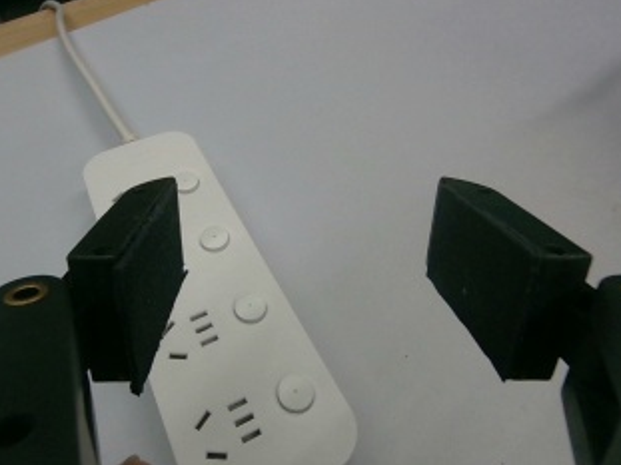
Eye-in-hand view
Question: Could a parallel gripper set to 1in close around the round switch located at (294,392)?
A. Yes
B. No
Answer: A.

